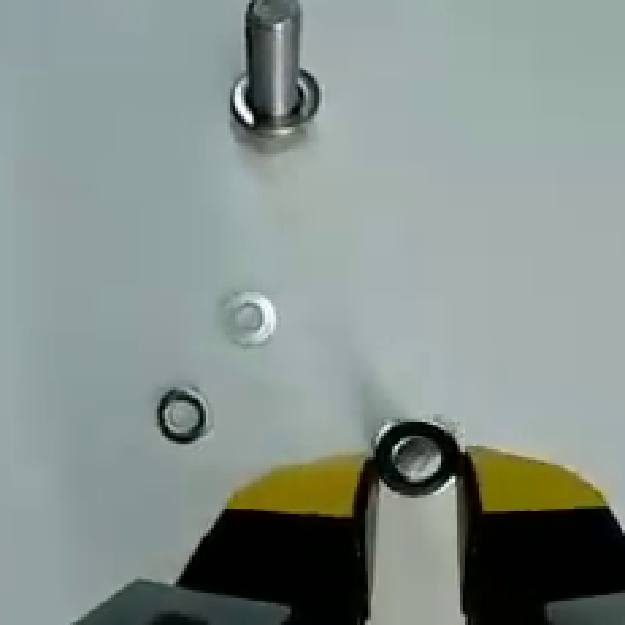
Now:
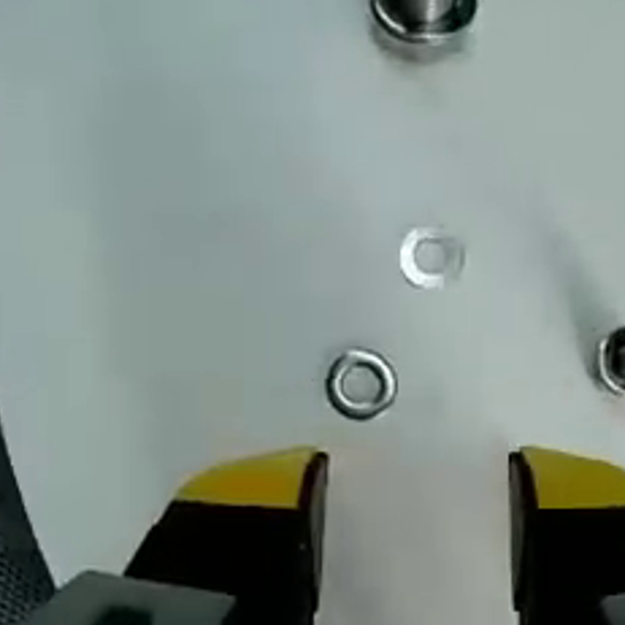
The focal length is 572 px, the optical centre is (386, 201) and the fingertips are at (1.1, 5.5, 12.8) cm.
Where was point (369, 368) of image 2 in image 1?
[192, 402]
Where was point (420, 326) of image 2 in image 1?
[235, 372]
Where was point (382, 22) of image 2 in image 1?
[237, 112]
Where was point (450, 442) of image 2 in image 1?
[251, 468]
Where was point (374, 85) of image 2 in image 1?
[224, 168]
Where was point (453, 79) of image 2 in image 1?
[294, 169]
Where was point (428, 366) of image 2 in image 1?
[239, 405]
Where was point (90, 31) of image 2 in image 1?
[4, 83]
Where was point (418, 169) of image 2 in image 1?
[253, 245]
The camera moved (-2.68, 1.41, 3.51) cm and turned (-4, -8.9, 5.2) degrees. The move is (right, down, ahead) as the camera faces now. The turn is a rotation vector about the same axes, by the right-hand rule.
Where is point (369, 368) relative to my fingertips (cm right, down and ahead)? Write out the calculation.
In image 1: (192, 402)
Lens distortion: too large to triangulate
Estimated depth ~ 15.5 cm
Right of the camera ~ -0.5 cm
Down from the camera ~ 4.7 cm
From the fingertips = (right, down, depth) - fingertips = (-0.5, 4.7, 15.5) - (1.1, 5.5, 12.8) = (-1.6, -0.8, 2.7) cm
Would closing now pinch that exact spot? no
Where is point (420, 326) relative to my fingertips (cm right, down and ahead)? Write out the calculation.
In image 1: (235, 372)
Lens distortion: too large to triangulate
Estimated depth ~ 16.0 cm
Right of the camera = (x - centre x) * depth / focal length = (420 - 386) * 16.0 / 572 = 1.0 cm
Down from the camera = (y - centre y) * depth / focal length = (326 - 201) * 16.0 / 572 = 3.5 cm
From the fingertips = (right, down, depth) - fingertips = (1.0, 3.5, 16.0) - (1.1, 5.5, 12.8) = (-0.1, -2.0, 3.2) cm
Would closing now pinch that exact spot? no
